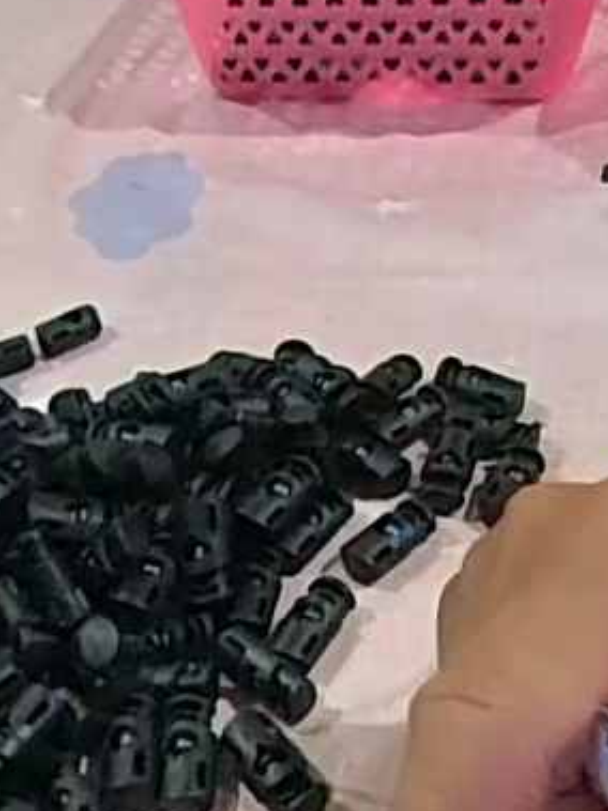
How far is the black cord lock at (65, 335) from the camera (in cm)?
42.3
